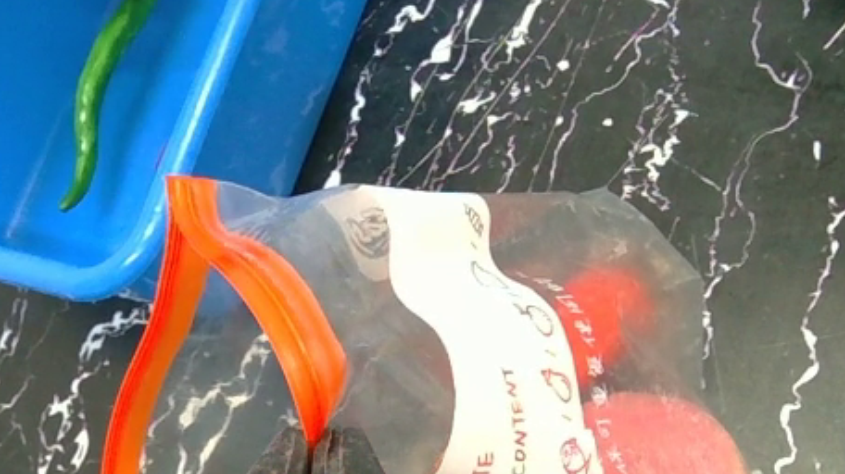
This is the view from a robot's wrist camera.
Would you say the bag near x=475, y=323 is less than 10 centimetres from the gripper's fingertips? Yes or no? Yes.
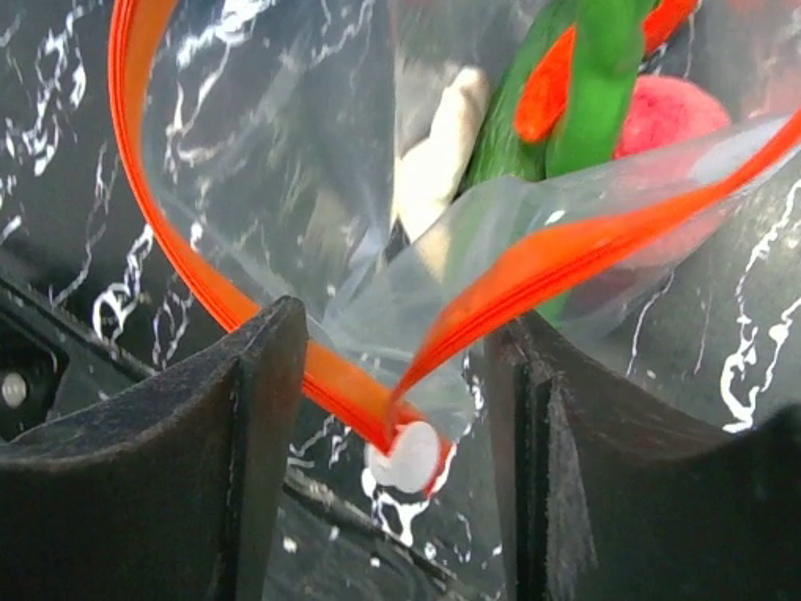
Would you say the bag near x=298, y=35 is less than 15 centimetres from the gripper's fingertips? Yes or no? No.
